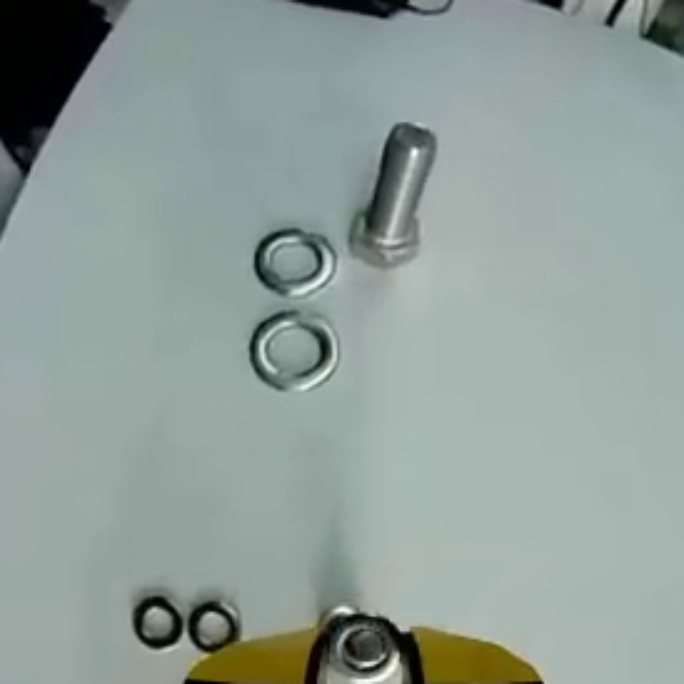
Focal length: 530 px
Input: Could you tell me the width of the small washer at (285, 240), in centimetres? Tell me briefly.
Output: 4 cm, roughly.
